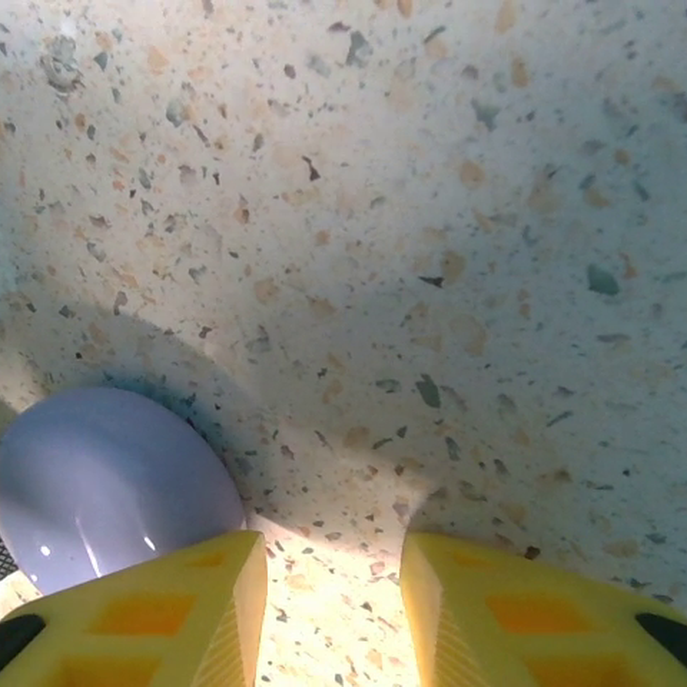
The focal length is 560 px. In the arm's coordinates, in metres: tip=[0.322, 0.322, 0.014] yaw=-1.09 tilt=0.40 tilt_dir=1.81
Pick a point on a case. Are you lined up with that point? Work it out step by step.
Case: pixel (103, 487)
Where the gripper would land: (343, 542)
Gap right in the image ≈ -0.033 m
Gap up in the image ≈ 0.014 m
Image right, in the arm's axes = (cos(yaw), sin(yaw)) = (cos(-1.09), sin(-1.09)) = (0.462, -0.887)
Image up, in the arm's axes = (-sin(yaw), cos(yaw)) = (0.887, 0.462)
Move = gap right × image right + gap up × image up = -0.033 × (0.462, -0.887) + 0.014 × (0.887, 0.462) = (-0.003, 0.036) m
Goal = tip + move = (0.322, 0.322) + (-0.003, 0.036) = (0.319, 0.358) m
Distance to move = √((-0.003)² + 0.036²) = 0.036 m
Lined up (within 0.02 m)? 0.036 ≥ 0.02, so no
